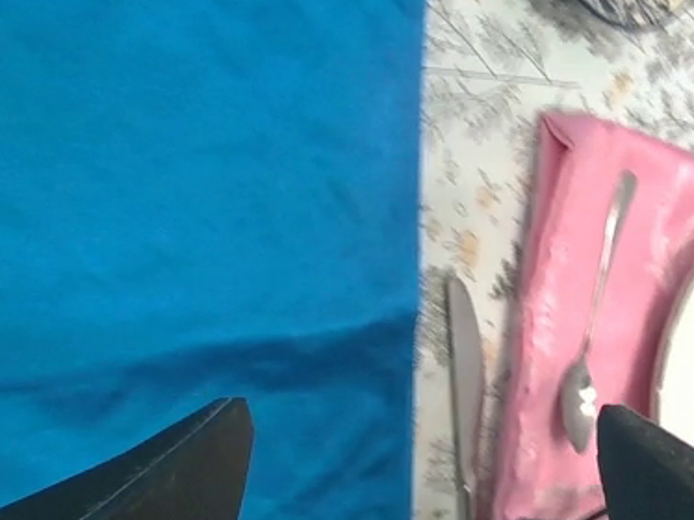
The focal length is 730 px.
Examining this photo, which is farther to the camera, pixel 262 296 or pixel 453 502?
pixel 453 502

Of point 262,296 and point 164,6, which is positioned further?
point 262,296

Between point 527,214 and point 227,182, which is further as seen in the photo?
point 527,214

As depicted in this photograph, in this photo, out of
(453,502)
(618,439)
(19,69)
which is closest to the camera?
(618,439)

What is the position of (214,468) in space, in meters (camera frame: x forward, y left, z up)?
(0.126, 0.023, -0.036)

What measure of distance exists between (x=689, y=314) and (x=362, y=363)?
0.288 metres

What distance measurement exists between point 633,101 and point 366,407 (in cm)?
25.0

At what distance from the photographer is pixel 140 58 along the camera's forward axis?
24.7cm

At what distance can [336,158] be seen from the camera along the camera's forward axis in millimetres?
298

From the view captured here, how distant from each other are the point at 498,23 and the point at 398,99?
7.5 cm

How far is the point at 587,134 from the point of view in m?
0.378

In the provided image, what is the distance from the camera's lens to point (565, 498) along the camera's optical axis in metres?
0.430

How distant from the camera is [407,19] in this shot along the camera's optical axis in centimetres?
30.8

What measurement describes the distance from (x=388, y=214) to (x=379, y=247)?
0.015 meters

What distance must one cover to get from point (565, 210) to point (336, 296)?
0.143 m

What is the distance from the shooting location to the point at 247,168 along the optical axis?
0.275 metres

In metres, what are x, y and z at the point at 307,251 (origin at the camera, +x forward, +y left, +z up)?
(0.295, 0.015, 0.003)

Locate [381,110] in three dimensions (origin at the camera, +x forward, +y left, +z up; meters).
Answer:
(0.308, -0.015, 0.061)

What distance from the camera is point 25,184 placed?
23.0 cm

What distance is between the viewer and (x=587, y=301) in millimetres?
420

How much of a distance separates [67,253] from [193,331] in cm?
5.2

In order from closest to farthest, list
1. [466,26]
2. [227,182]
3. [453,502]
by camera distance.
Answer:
[227,182] → [466,26] → [453,502]

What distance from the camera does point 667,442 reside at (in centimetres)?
10.8
